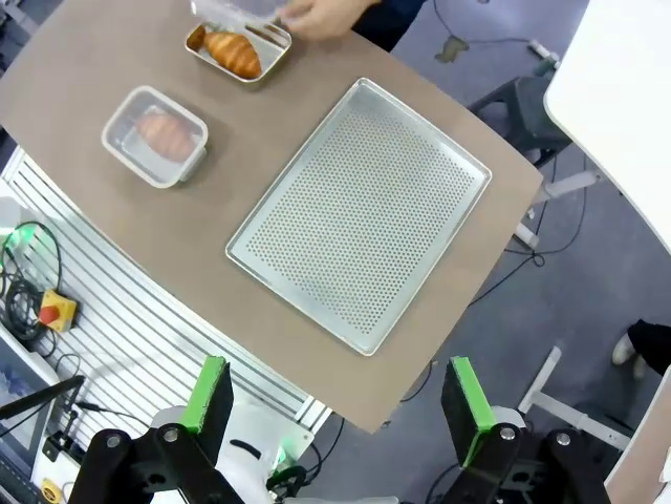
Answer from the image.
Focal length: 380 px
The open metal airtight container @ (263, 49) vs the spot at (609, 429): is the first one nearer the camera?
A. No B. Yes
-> B
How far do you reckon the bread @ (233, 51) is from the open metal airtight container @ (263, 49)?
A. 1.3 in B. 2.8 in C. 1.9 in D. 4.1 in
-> B
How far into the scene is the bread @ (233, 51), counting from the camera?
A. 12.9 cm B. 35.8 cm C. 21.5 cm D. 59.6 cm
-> D
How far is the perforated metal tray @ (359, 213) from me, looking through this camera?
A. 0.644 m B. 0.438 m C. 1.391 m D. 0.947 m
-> A
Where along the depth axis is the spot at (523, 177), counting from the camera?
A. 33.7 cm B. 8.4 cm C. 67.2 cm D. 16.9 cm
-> C
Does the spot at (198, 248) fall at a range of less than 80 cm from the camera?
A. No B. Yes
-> B
